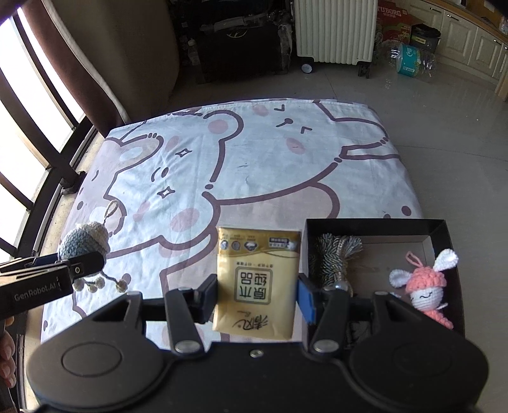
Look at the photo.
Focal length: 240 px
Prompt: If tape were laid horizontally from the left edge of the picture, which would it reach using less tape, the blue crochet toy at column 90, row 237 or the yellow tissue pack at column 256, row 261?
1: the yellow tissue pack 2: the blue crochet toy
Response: 2

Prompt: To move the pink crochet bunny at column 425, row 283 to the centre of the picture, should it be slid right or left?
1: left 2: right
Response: 1

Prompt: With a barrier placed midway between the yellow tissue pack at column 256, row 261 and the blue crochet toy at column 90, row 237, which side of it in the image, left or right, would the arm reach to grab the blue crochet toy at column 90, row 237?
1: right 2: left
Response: 2

